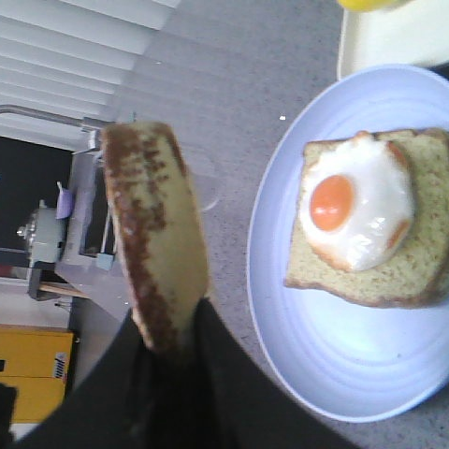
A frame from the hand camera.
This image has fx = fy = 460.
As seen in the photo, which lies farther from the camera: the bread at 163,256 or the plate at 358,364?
plate

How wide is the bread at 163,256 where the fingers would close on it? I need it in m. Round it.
0.02

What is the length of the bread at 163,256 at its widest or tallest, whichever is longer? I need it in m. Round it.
0.05

